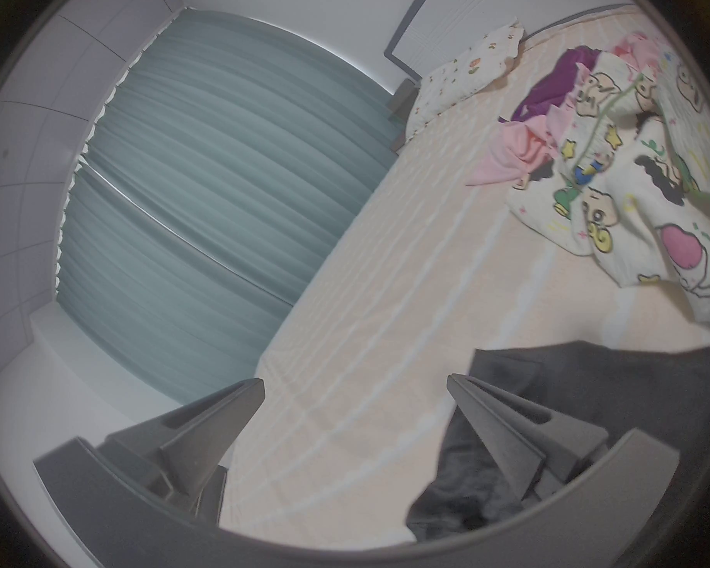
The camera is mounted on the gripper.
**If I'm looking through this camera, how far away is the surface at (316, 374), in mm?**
391

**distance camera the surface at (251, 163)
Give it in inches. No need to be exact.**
42

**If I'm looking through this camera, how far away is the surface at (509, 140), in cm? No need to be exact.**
18

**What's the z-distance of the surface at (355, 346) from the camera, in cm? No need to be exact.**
33

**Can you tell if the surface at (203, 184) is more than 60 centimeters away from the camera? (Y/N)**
Y

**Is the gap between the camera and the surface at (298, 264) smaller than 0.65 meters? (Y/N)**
N

